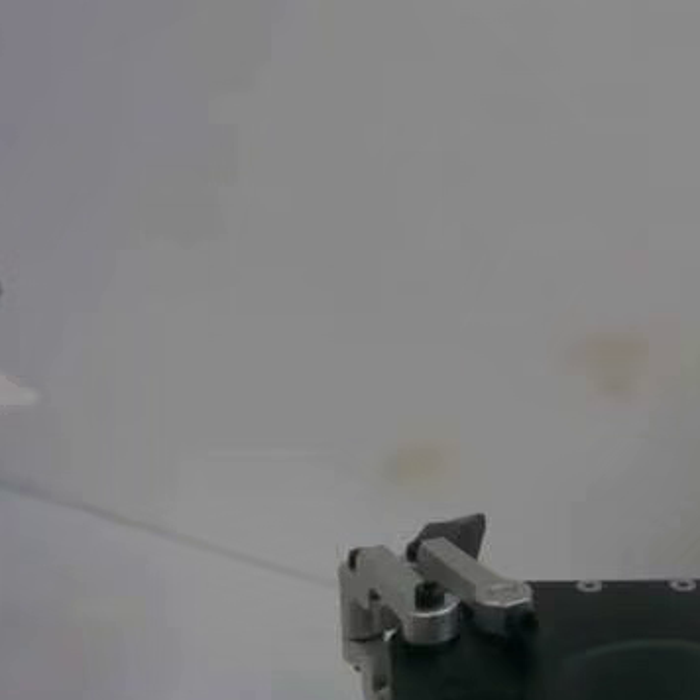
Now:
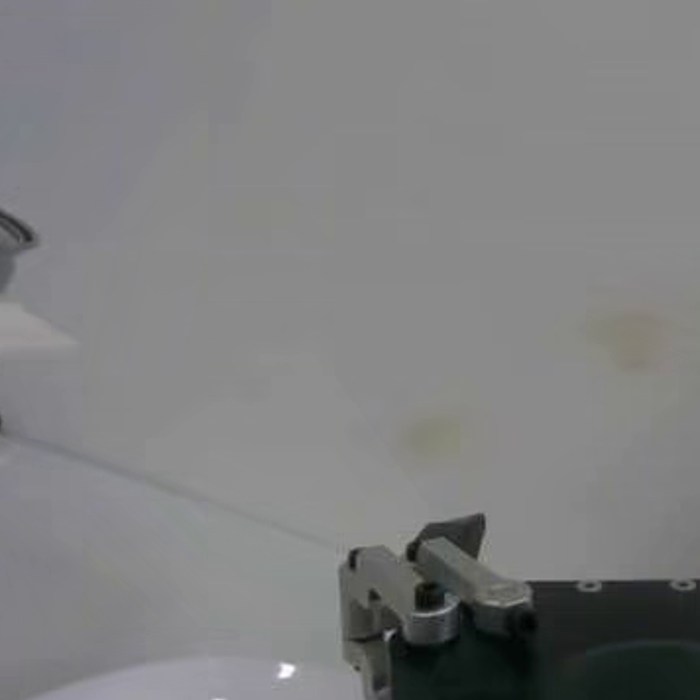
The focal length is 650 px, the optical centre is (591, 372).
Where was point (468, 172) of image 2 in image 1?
[444, 202]
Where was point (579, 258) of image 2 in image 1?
[557, 285]
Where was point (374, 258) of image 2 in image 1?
[351, 290]
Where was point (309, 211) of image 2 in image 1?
[285, 245]
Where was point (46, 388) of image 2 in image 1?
[17, 430]
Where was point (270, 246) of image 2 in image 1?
[245, 281]
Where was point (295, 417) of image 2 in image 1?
[274, 452]
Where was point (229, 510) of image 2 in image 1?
[207, 548]
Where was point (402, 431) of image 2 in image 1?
[382, 463]
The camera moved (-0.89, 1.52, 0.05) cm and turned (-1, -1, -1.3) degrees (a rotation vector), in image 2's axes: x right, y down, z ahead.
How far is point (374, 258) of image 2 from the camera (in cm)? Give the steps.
Same point in image 1: (351, 290)
Lens distortion: small
With the camera's turn undone = (351, 290) rotated by (1, 1, 1.3) degrees = (365, 274)
Shift in y = 274 - 258 = 16 px
Pixels from centre = 274 - 372 = -98 px
Depth = (focal length * move down - pixels from centre * move ahead) / shift = (650 * 1.52 - (-98) * 0.05) / 16 = (988 - (-4.9)) / 16 = 992.9 / 16 = 62.1 cm
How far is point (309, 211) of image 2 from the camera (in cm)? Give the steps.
Same point in image 1: (285, 245)
Lens distortion: small
With the camera's turn undone = (285, 245) rotated by (1, 1, 1.3) degrees = (301, 227)
Shift in y = 227 - 211 = 16 px
Pixels from centre = 227 - 372 = -145 px
Depth = (focal length * move down - pixels from centre * move ahead) / shift = (650 * 1.52 - (-145) * 0.05) / 16 = (988 - (-7.25)) / 16 = 995.25 / 16 = 62.2 cm
